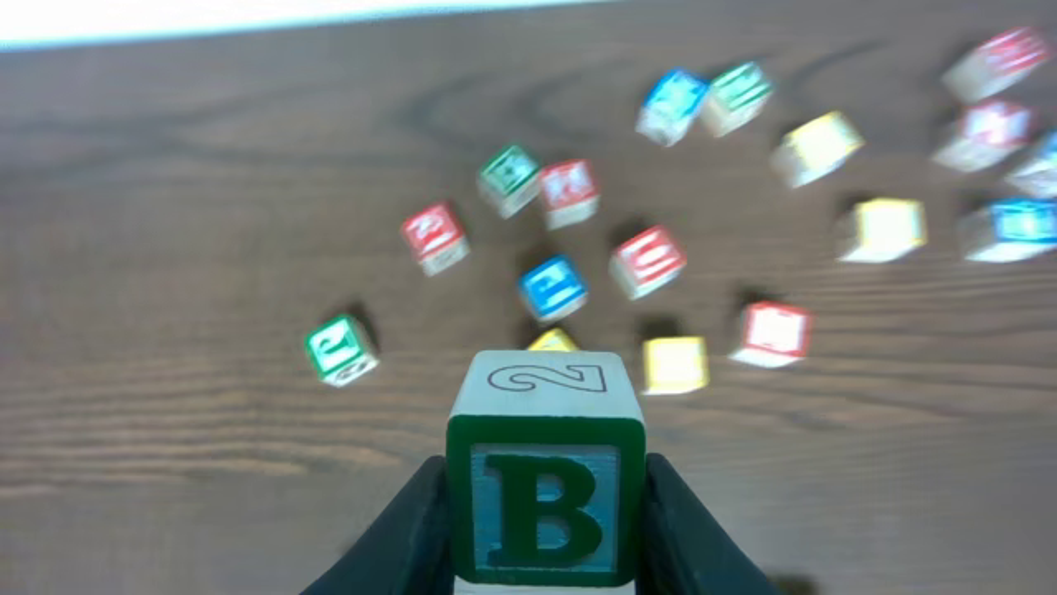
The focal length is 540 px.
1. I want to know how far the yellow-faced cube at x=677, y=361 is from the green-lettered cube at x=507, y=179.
15.9 cm
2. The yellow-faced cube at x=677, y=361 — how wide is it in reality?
3.4 cm
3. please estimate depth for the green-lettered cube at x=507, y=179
35.6 cm
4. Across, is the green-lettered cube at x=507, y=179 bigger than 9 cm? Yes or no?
no
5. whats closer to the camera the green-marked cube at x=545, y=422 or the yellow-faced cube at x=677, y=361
the green-marked cube
